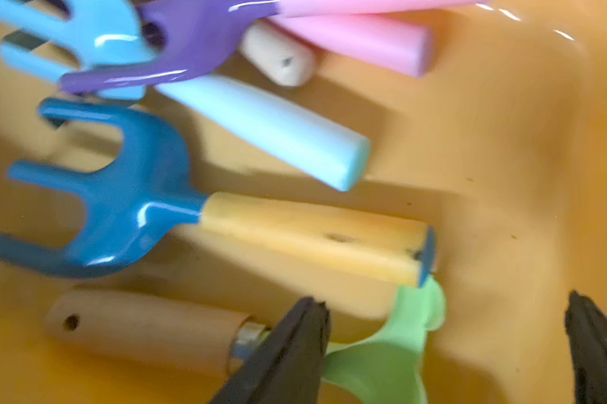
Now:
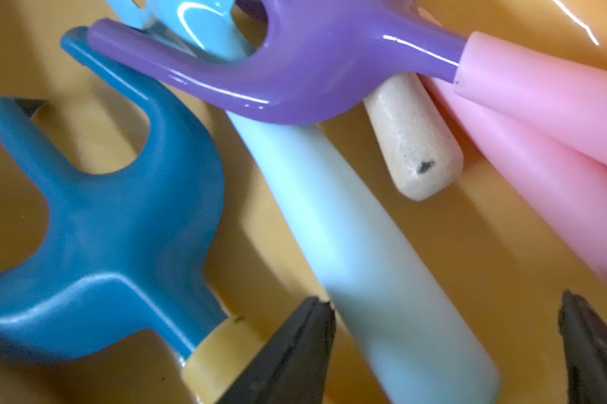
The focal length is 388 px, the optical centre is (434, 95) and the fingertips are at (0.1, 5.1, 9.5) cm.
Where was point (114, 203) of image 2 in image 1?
[122, 172]
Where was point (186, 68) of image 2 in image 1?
[127, 73]
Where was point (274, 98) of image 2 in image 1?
[186, 66]
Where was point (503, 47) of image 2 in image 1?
out of view
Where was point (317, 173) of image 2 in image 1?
[231, 94]
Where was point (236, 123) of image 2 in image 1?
[170, 91]
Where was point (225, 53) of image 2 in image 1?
[146, 58]
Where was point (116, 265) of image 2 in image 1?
[142, 199]
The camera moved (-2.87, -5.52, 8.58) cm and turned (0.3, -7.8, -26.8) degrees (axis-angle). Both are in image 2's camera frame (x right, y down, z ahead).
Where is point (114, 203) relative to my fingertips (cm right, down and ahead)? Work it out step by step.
Match in image 1: (122, 172)
Lens distortion: small
Without the rotation = (122, 172) rotated by (-0.3, 7.8, 26.8) degrees = (198, 43)
Parallax in y = 43 − 203 = -160 px
Pixels from centre = 43 − 95 = -52 px
Depth = (focal length × move down − pixels from centre × move ahead) / parallax = (388 × (-5.52) − (-52) × 8.58) / (-160) = (-2141.76 − (-446.16)) / (-160) = -1695.6 / (-160) = 10.6 cm
Right of the camera ≈ -8.8 cm
Down from the camera ≈ 2.7 cm
From the fingertips = (right, down, depth) − fingertips = (-8.8, 2.7, 10.6) − (0.1, 5.1, 9.5) = (-8.9, -2.4, 1.1) cm
If I closed now, would that point be between the fingertips? no
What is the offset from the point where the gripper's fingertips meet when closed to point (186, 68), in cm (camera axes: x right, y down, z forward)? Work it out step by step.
Match in image 1: (127, 73)
Lens distortion: small
Without the rotation = (127, 73) rotated by (-0.3, 7.8, 26.8) degrees = (241, -36)
Parallax in y = -36 − 68 = -104 px
Pixels from centre = -36 − 95 = -131 px
Depth = (focal length × move down − pixels from centre × move ahead) / parallax = (388 × (-5.52) − (-131) × 8.58) / (-104) = (-2141.76 − (-1123.98)) / (-104) = -1017.78 / (-104) = 9.8 cm
Right of the camera = (x − centre x) × depth / focal length = (186 − 434) × 9.8 / 388 = -6.3 cm
Down from the camera = (y − centre y) × depth / focal length = (68 − 95) × 9.8 / 388 = -0.7 cm
From the fingertips = (right, down, depth) − fingertips = (-6.3, -0.7, 9.8) − (0.1, 5.1, 9.5) = (-6.4, -5.8, 0.3) cm
If I closed now, would that point be between the fingertips? no
